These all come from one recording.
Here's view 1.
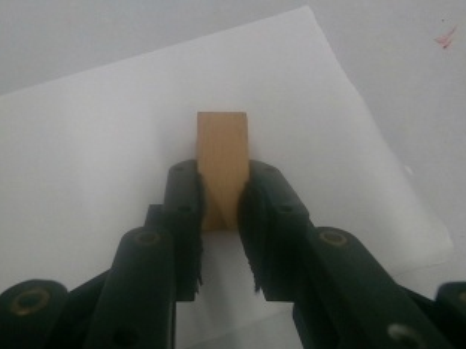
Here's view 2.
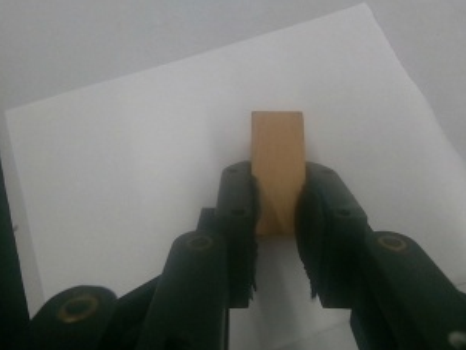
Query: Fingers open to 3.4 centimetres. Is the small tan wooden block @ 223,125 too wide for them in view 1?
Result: no
